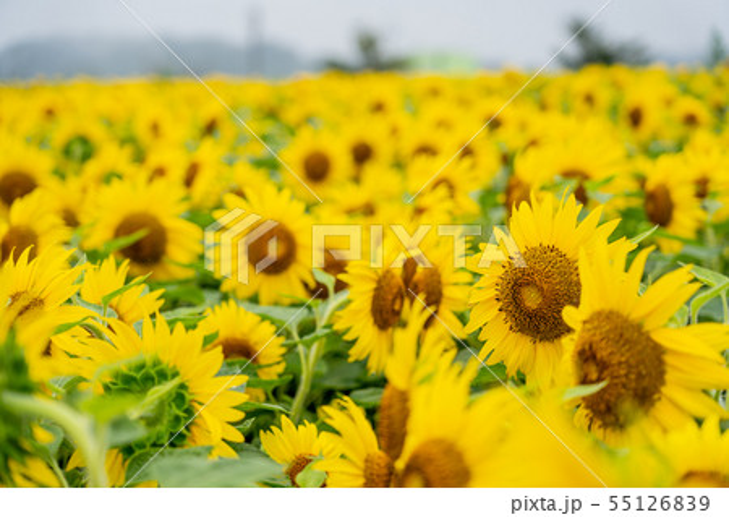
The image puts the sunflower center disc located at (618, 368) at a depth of 1011 millimeters.
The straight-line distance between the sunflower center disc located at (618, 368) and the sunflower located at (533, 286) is 190 millimeters.
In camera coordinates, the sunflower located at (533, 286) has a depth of 1183 millimeters.
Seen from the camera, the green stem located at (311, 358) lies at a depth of 1420 millimeters.
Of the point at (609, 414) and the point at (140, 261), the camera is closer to the point at (609, 414).
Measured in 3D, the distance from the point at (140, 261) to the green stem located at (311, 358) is 550 millimeters.
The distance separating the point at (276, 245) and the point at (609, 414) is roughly 826 millimeters.
